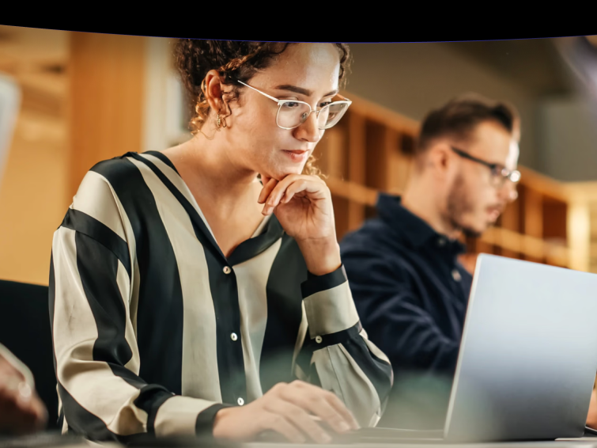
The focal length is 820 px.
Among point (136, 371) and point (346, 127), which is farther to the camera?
point (346, 127)

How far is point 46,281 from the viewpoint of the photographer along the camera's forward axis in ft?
4.78

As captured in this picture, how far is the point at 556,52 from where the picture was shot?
1782 millimetres

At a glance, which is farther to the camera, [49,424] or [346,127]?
[346,127]

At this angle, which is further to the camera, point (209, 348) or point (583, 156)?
point (583, 156)

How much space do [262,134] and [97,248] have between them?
36 cm

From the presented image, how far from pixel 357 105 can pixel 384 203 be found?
251 mm

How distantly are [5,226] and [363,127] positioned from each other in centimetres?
74

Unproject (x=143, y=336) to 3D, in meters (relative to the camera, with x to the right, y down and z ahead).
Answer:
(-0.26, 0.19, 1.41)

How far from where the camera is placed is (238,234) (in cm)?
152

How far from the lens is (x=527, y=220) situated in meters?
1.84

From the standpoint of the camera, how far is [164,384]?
141 cm

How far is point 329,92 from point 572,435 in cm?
78

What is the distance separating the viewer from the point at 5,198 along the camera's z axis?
1571mm

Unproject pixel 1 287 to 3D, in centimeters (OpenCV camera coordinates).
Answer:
(-51, 11, 146)

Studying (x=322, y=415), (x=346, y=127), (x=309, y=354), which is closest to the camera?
(x=322, y=415)

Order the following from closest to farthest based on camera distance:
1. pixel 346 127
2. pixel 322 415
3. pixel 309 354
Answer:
pixel 322 415, pixel 309 354, pixel 346 127

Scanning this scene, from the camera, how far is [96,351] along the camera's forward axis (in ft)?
4.33

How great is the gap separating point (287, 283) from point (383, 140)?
48 cm

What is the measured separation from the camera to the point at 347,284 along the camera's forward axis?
5.10ft

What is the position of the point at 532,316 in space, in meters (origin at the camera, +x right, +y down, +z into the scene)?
(0.37, 0.14, 1.26)

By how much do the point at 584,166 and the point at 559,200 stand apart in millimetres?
92

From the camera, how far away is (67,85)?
177 centimetres
